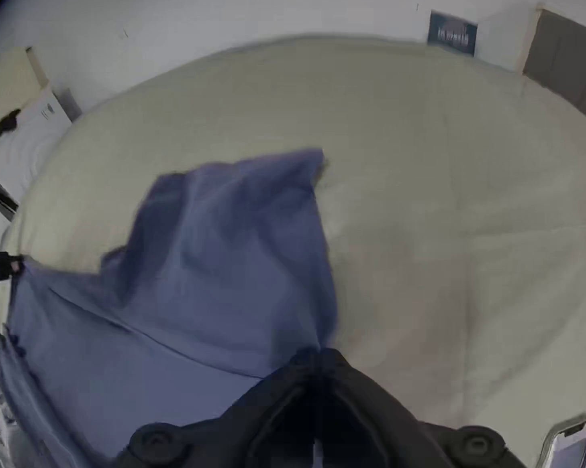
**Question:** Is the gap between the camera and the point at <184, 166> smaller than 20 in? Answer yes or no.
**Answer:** yes

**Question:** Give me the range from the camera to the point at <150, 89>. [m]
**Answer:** Maybe 0.549 m.

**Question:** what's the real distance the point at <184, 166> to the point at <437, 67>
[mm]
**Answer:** Looks like 429 mm.

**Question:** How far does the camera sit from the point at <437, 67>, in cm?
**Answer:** The depth is 27.8 cm.

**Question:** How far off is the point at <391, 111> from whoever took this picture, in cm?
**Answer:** Roughly 20.2 cm from the viewpoint.

